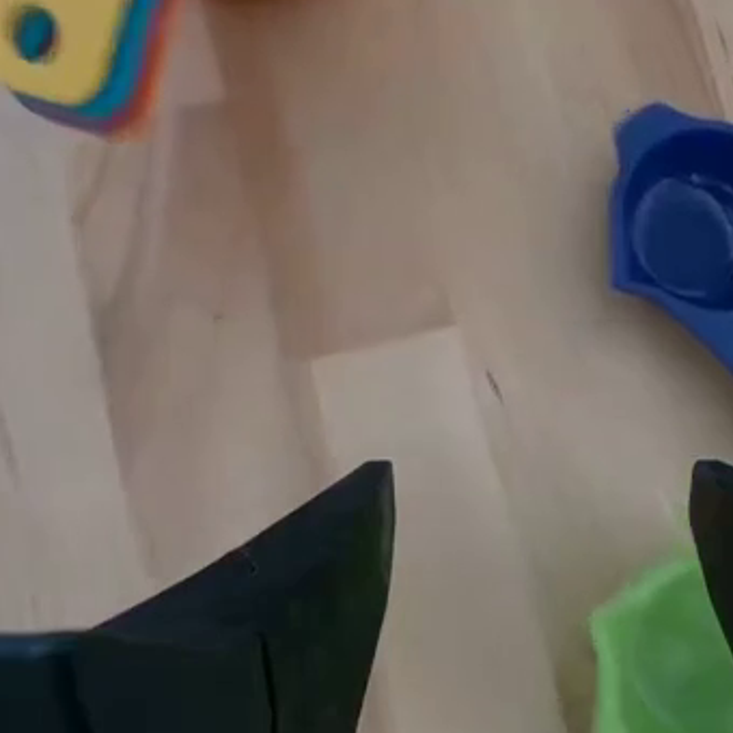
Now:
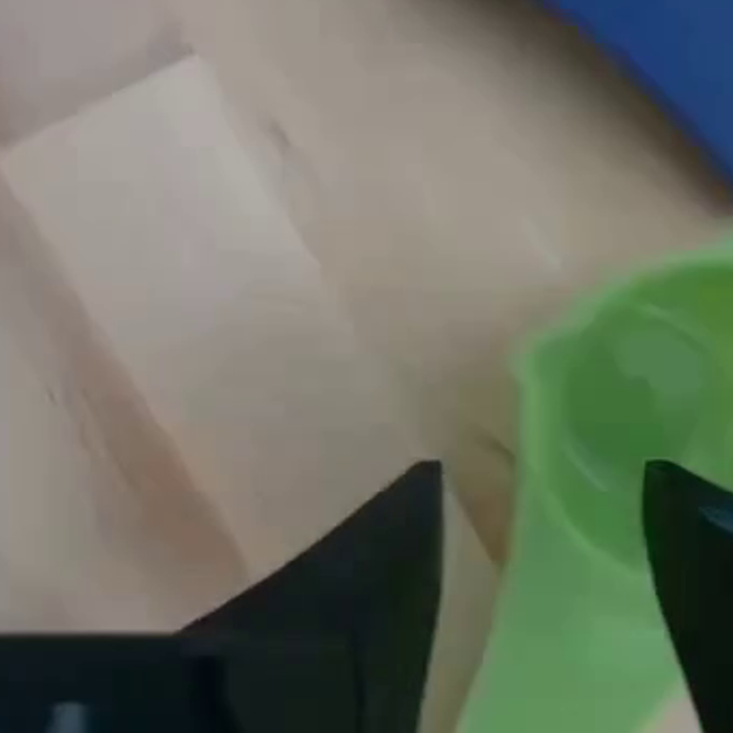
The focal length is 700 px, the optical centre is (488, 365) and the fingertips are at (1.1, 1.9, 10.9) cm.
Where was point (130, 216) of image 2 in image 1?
[382, 419]
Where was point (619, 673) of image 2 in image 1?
out of view
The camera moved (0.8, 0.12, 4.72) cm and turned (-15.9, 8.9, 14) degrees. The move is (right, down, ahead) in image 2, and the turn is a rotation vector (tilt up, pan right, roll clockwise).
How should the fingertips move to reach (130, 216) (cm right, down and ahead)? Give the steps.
In image 1: (382, 419)
Lens distortion: small
Corrected for the turn = (382, 419) rotated by (15.9, -8.9, -14) degrees = (258, 262)
Parallax in x = 258 − 130 = 128 px
Pixels from centre = 258 − 488 = -230 px
Depth = (focal length × move right − pixels from centre × move ahead) ÷ parallax = (700 × 0.8 − (-230) × 4.72) ÷ 128 = (560 − (-1085.6)) ÷ 128 = 1645.6 ÷ 128 = 12.9 cm
Right of the camera = (x − centre x) × depth ÷ focal length = (130 − 488) × 12.9 ÷ 700 = -6.6 cm
Down from the camera = (y − centre y) × depth ÷ focal length = (216 − 365) × 12.9 ÷ 700 = -2.7 cm
Offset = (right, down, depth) − fingertips = (-6.6, -2.7, 12.9) − (1.1, 1.9, 10.9) = (-7.7, -4.6, 2.0) cm
If I closed now, would that point be between the fingertips? no
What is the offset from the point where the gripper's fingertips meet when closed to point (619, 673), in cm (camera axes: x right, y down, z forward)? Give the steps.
In image 1: out of view, so can't triangulate
Estimated depth ≈ 14.6 cm
Right of the camera = (x − centre x) × depth ÷ focal length = (619 − 488) × 14.6 ÷ 700 = 2.7 cm
Down from the camera = (y − centre y) × depth ÷ focal length = (673 − 365) × 14.6 ÷ 700 = 6.4 cm
Offset = (right, down, depth) − fingertips = (2.7, 6.4, 14.6) − (1.1, 1.9, 10.9) = (1.6, 4.5, 3.7) cm
If I closed now, would that point be between the fingertips? no
